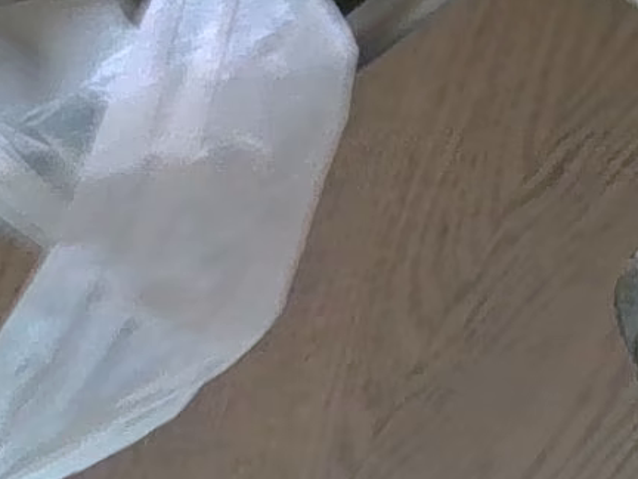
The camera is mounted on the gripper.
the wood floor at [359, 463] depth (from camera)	46.9cm
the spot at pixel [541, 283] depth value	46.6cm
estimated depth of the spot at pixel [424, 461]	47.4cm
